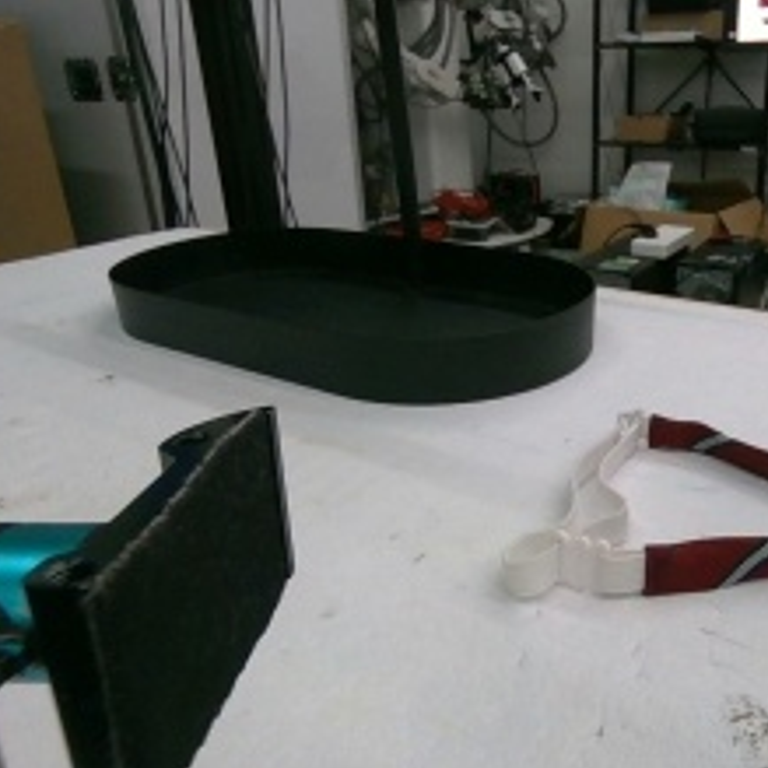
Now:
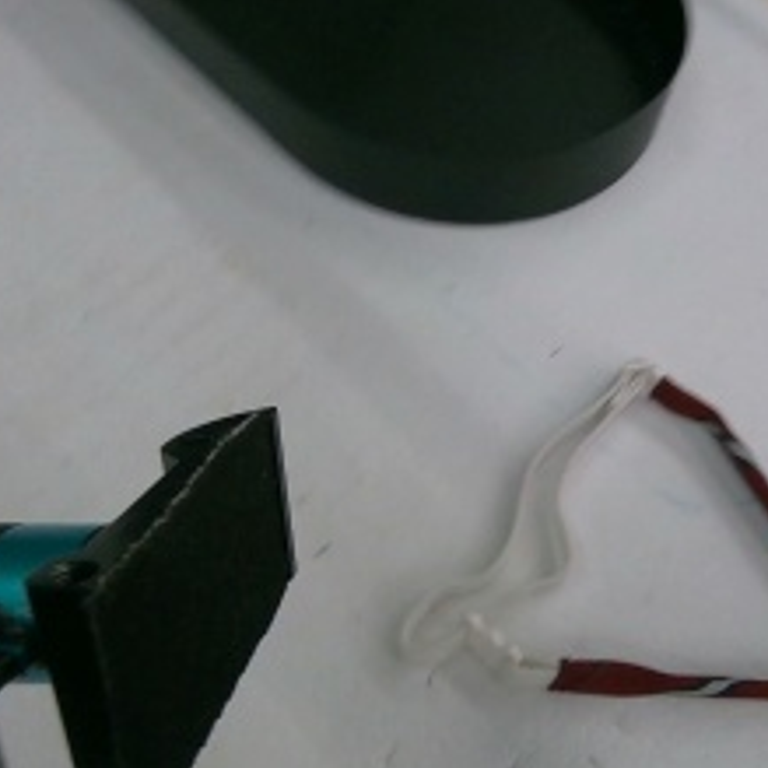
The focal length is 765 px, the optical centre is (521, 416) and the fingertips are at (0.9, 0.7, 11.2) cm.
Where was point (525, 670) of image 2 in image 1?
[617, 558]
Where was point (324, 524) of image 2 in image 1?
[417, 544]
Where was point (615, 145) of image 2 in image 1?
[567, 327]
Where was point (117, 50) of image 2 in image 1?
[204, 376]
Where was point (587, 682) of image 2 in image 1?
[672, 561]
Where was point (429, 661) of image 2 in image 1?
[533, 594]
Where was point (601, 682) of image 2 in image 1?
[683, 558]
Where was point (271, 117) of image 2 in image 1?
[323, 364]
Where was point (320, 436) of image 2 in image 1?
[402, 504]
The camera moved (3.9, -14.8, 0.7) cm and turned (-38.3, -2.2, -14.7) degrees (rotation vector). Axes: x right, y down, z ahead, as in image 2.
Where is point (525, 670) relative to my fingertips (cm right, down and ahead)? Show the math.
In image 1: (617, 558)
Lens distortion: small
Without the rotation = (617, 558) rotated by (38.3, 2.2, 14.7) degrees = (688, 47)
Shift in y = 47 - 670 = -623 px
Pixels from centre = 47 - 416 = -369 px
Depth = (focal length * move down - pixels from centre * move ahead) / shift = (765 * (-14.8) - (-369) * 0.7) / (-623) = (-11322 - (-258.3)) / (-623) = -11063.7 / (-623) = 17.8 cm
Right of the camera = (x - centre x) * depth / focal length = (525 - 521) * 17.8 / 765 = 0.1 cm
Down from the camera = (y - centre y) * depth / focal length = (670 - 416) * 17.8 / 765 = 5.9 cm
From the fingertips = (right, down, depth) - fingertips = (0.1, 5.9, 17.8) - (0.9, 0.7, 11.2) = (-0.8, 5.2, 6.6) cm
Would closing now pinch that exact spot? no
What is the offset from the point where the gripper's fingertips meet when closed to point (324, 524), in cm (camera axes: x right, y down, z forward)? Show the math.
In image 1: (417, 544)
Lens distortion: small
Without the rotation = (417, 544) rotated by (38.3, 2.2, 14.7) degrees = (476, -31)
Shift in y = -31 - 524 = -555 px
Pixels from centre = -31 - 416 = -447 px
Depth = (focal length * move down - pixels from centre * move ahead) / shift = (765 * (-14.8) - (-447) * 0.7) / (-555) = (-11322 - (-312.9)) / (-555) = -11009.1 / (-555) = 19.8 cm
Right of the camera = (x - centre x) * depth / focal length = (324 - 521) * 19.8 / 765 = -5.1 cm
Down from the camera = (y - centre y) * depth / focal length = (524 - 416) * 19.8 / 765 = 2.8 cm
From the fingertips = (right, down, depth) - fingertips = (-5.1, 2.8, 19.8) - (0.9, 0.7, 11.2) = (-6.0, 2.1, 8.6) cm
Would closing now pinch that exact spot? no
